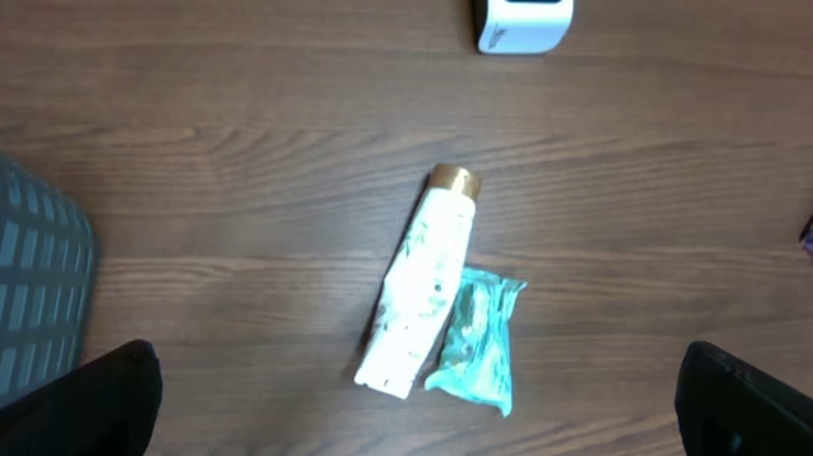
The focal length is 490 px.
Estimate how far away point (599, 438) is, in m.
0.467
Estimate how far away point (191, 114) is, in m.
0.469
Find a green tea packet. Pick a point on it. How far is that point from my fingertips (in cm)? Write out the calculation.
Where the fingertips would meet: pixel (406, 369), depth ≈ 9.5 cm
Green tea packet: pixel (473, 374), depth ≈ 42.5 cm
Forward = object depth − fingertip depth = 42.5 − 9.5 = 33.0 cm
Right of the fingertips ≈ 5.5 cm
Down from the fingertips ≈ 12.2 cm
Distance = √(forward² + right² + down²) = √(33.0² + 5.5² + 12.2²) = 35.6 cm
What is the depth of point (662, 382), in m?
0.487
